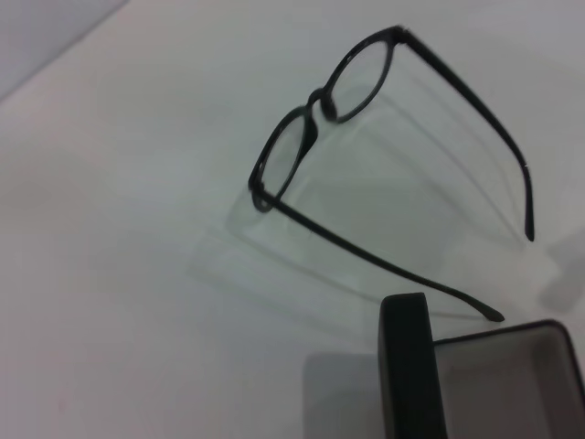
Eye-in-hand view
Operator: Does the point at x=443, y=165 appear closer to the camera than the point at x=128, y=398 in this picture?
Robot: no
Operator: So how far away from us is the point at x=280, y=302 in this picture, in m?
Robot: 0.299 meters
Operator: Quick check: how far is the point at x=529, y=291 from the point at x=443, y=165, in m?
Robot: 0.091 meters
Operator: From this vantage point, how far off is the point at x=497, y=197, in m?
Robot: 0.330 meters
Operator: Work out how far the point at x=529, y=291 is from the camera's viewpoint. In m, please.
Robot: 0.297 meters
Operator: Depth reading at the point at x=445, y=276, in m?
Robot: 0.303 meters
